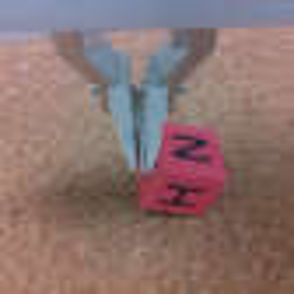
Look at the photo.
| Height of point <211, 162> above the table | 1.2 inches. |
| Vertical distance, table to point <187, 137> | 1.3 inches. |
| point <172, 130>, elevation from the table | 1.4 inches. |
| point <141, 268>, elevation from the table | 0.0 inches. |
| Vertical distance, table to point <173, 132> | 1.4 inches. |
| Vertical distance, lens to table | 7.2 inches. |
